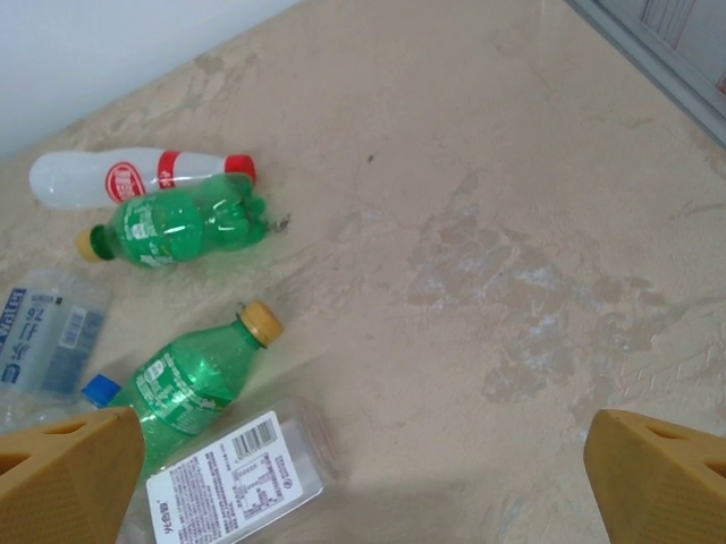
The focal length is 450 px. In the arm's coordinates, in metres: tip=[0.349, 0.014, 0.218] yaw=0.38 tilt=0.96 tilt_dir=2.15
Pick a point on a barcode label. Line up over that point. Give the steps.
Barcode label: at (233, 482)
Where the gripper would land: (454, 470)
Offset right in the picture ~ -0.125 m
Offset up in the picture ~ -0.008 m
Picture right, in the arm's axes = (cos(yaw), sin(yaw)) = (cos(0.38), sin(0.38)) = (0.929, 0.371)
Picture up, in the arm's axes = (-sin(yaw), cos(yaw)) = (-0.371, 0.929)
Move = offset right * picture right + offset up * picture up = -0.125 * (0.929, 0.371) + (-0.008) * (-0.371, 0.929) = (-0.113, -0.054) m
New position = tip + move = (0.349, 0.014) + (-0.113, -0.054) = (0.236, -0.040) m
Distance to move = sqrt((-0.113)**2 + (-0.054)**2) = 0.125 m
Already lined up (within 0.02 m)? 0.125 >= 0.02, so no
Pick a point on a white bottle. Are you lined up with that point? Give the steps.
White bottle: at (125, 178)
Where the gripper would land: (454, 470)
Offset right in the picture ~ -0.257 m
Offset up in the picture ~ 0.229 m
Picture right, in the arm's axes = (cos(yaw), sin(yaw)) = (cos(0.38), sin(0.38)) = (0.929, 0.371)
Picture up, in the arm's axes = (-sin(yaw), cos(yaw)) = (-0.371, 0.929)
Move = offset right * picture right + offset up * picture up = -0.257 * (0.929, 0.371) + 0.229 * (-0.371, 0.929) = (-0.324, 0.117) m
New position = tip + move = (0.349, 0.014) + (-0.324, 0.117) = (0.025, 0.131) m
Distance to move = sqrt((-0.324)**2 + 0.117**2) = 0.344 m
Lined up (within 0.02 m)? 0.344 >= 0.02, so no
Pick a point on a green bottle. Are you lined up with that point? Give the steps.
Green bottle: at (176, 227)
Where the gripper would land: (454, 470)
Offset right in the picture ~ -0.189 m
Offset up in the picture ~ 0.167 m
Picture right, in the arm's axes = (cos(yaw), sin(yaw)) = (cos(0.38), sin(0.38)) = (0.929, 0.371)
Picture up, in the arm's axes = (-sin(yaw), cos(yaw)) = (-0.371, 0.929)
Move = offset right * picture right + offset up * picture up = -0.189 * (0.929, 0.371) + 0.167 * (-0.371, 0.929) = (-0.238, 0.085) m
New position = tip + move = (0.349, 0.014) + (-0.238, 0.085) = (0.111, 0.099) m
Distance to move = sqrt((-0.238)**2 + 0.085**2) = 0.253 m
Lined up (within 0.02 m)? 0.253 >= 0.02, so no
